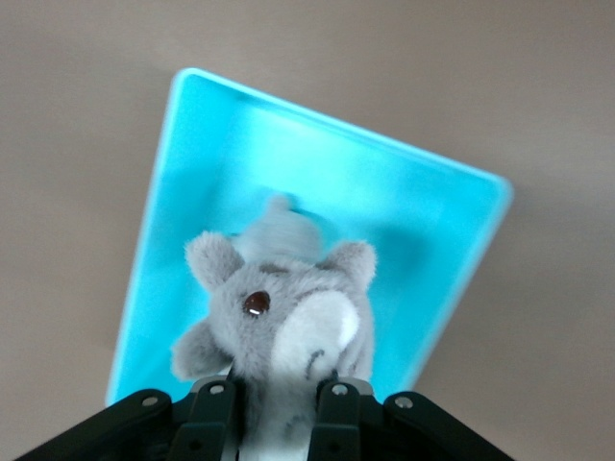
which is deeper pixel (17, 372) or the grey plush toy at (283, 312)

pixel (17, 372)

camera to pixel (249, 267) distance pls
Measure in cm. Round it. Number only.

16

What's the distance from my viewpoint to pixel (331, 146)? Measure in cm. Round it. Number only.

35

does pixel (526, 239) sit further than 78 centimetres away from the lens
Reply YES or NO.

NO

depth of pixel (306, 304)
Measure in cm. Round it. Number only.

13

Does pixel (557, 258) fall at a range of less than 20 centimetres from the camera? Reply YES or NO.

NO

